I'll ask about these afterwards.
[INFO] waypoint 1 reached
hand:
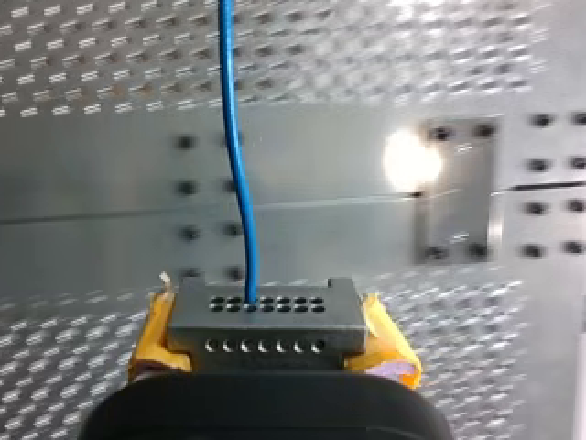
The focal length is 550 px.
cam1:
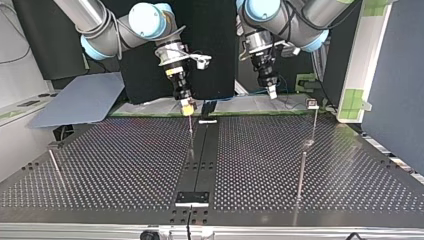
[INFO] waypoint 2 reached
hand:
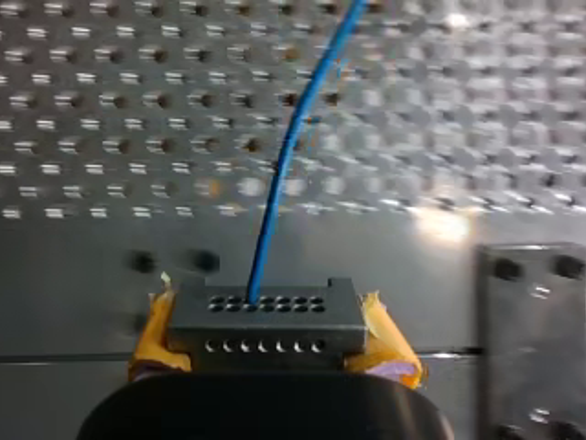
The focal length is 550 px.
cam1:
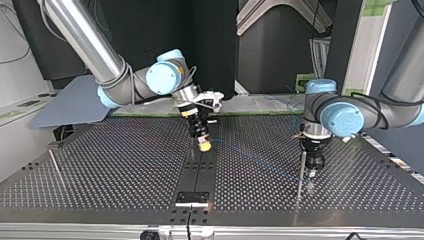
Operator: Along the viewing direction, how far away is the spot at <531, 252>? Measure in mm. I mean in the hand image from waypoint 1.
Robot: about 406 millimetres
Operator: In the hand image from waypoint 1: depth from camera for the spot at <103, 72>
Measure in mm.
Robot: about 351 millimetres
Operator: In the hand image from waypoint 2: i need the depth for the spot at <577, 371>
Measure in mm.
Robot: about 270 millimetres
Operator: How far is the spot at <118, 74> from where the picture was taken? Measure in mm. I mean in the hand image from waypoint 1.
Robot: about 354 millimetres
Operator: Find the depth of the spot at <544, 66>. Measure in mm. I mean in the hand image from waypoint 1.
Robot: about 388 millimetres
